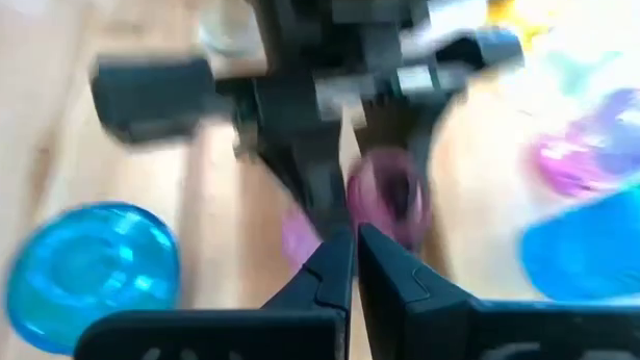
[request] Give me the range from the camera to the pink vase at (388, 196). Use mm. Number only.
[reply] 149
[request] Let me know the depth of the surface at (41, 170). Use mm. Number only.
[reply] 245
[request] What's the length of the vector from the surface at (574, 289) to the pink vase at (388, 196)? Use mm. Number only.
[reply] 177
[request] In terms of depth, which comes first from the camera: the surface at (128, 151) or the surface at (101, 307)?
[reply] surface at (101, 307)
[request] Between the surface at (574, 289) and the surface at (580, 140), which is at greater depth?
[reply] surface at (580, 140)
